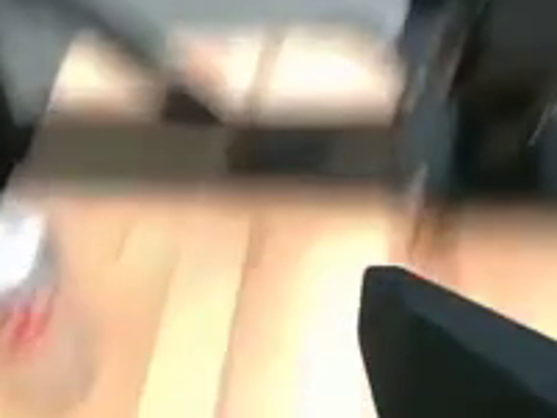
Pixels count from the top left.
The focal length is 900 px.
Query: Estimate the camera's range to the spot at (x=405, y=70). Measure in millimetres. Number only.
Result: 742
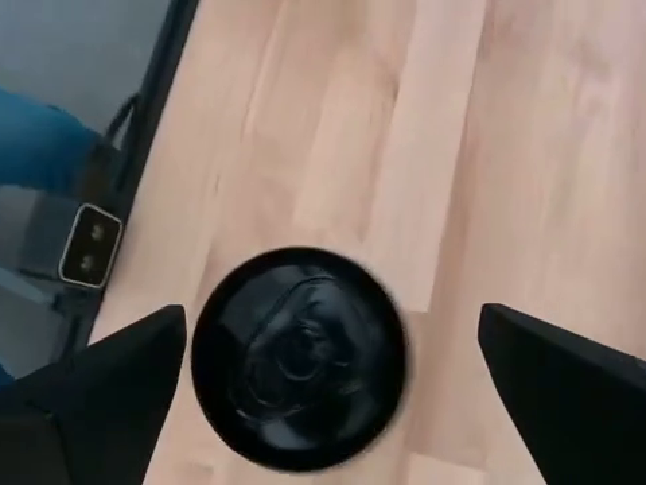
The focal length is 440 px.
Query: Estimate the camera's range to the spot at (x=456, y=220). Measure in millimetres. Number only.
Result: 273
